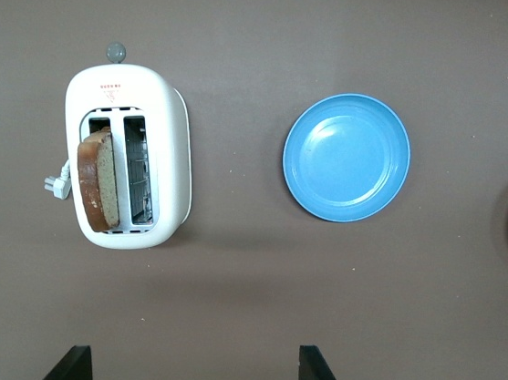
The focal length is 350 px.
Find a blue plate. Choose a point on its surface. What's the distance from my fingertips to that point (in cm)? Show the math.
Where the fingertips would meet: at (196, 353), depth ≈ 16.4 cm
Blue plate: at (347, 154), depth ≈ 56.4 cm
Forward = object depth − fingertip depth = 56.4 − 16.4 = 40.0 cm
Right of the fingertips ≈ 21.5 cm
Down from the fingertips ≈ -16.7 cm
Distance = √(forward² + right² + down²) = √(40.0² + 21.5² + (-16.7)²) = 48.4 cm
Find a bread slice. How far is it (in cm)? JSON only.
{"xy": [98, 179], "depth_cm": 35.8}
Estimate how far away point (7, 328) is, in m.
0.640
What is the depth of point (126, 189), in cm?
42.9
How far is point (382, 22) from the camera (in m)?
0.533
